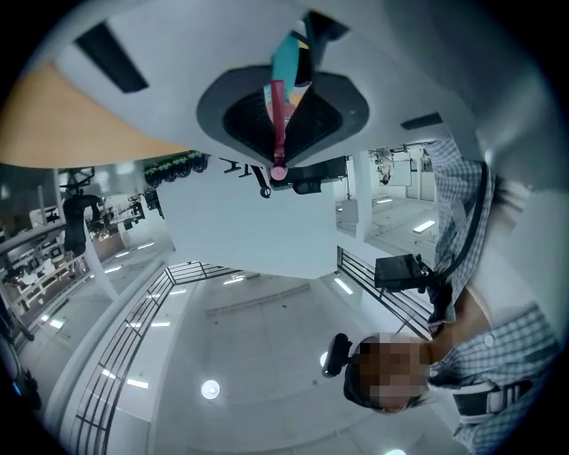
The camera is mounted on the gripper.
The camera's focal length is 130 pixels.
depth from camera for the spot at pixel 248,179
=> Roughly 2.44 m.
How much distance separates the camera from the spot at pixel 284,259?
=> Roughly 3.04 m.
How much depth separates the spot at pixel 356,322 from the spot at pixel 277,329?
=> Roughly 0.80 m.
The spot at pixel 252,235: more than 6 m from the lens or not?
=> No.
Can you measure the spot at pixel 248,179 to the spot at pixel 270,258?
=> Roughly 1.74 m.
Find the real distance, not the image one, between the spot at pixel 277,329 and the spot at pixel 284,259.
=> Roughly 2.71 m.
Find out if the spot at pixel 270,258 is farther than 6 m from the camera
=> No.
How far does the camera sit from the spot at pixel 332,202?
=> Roughly 2.85 m.
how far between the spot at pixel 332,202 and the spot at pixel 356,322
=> Roughly 3.36 m.
